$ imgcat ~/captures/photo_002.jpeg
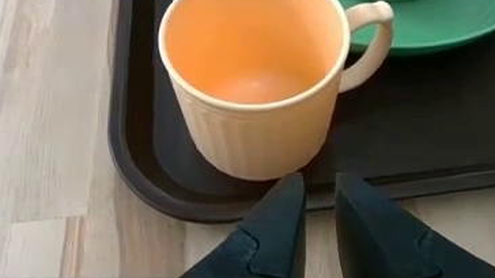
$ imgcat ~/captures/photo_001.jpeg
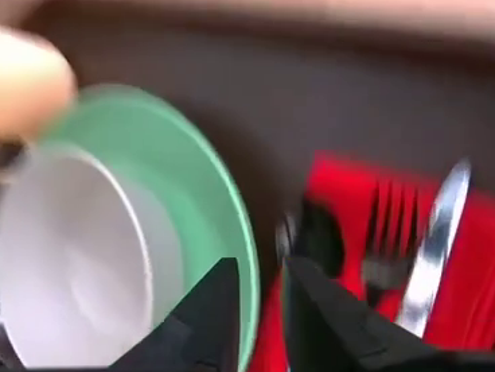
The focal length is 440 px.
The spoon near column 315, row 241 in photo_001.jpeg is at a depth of 24 centimeters.
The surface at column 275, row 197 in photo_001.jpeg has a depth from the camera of 27 centimeters.
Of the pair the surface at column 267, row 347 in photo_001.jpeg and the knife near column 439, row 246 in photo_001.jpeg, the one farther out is the surface at column 267, row 347 in photo_001.jpeg.
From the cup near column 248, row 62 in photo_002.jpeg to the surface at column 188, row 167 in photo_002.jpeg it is 7 centimeters.
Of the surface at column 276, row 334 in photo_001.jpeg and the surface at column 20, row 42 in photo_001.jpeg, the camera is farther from the surface at column 20, row 42 in photo_001.jpeg.
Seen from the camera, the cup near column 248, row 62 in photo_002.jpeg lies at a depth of 26 centimeters.
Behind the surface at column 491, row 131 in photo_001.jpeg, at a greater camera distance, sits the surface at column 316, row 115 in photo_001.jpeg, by 5 centimeters.
